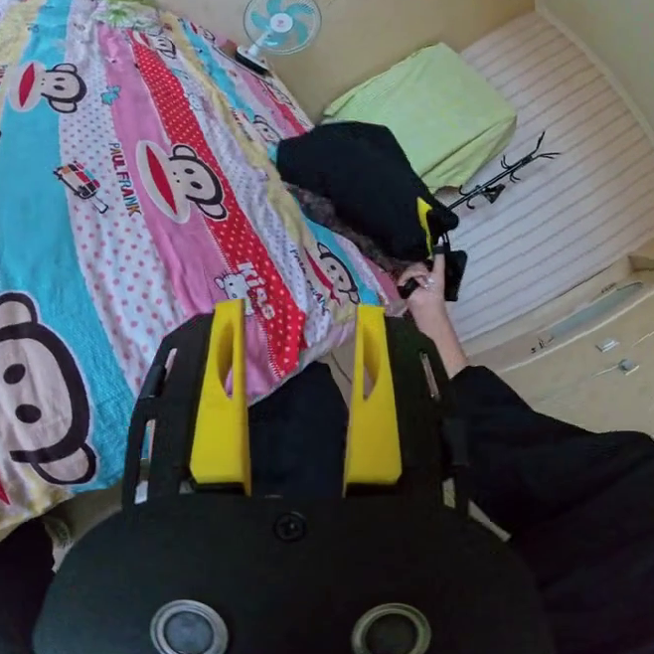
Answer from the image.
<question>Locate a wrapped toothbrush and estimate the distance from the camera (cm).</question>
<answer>not found</answer>
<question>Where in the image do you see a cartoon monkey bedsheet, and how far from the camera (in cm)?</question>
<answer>(71,220), 24 centimetres</answer>
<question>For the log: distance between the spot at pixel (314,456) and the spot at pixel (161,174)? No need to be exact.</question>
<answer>54 centimetres</answer>
